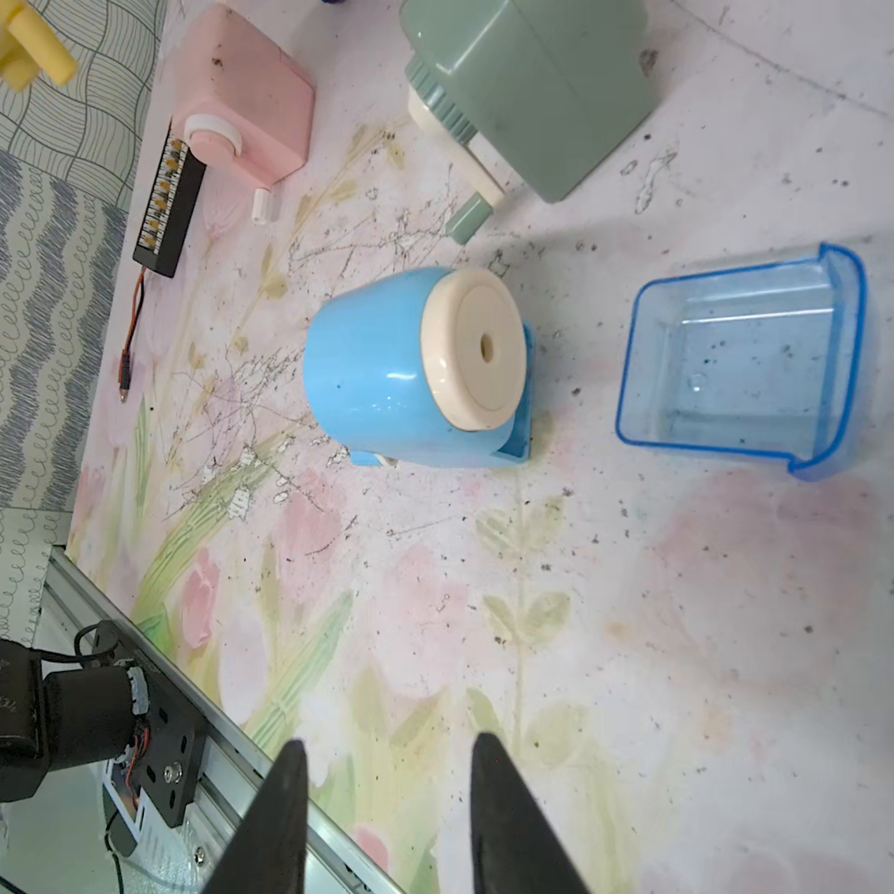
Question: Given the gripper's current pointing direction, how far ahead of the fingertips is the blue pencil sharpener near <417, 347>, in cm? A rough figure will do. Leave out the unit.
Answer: 10

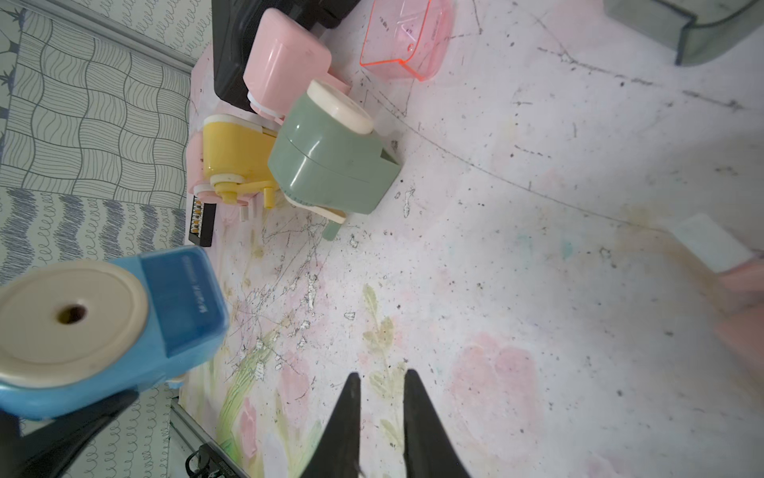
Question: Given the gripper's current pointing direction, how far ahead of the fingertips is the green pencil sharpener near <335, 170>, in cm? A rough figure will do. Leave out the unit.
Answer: 11

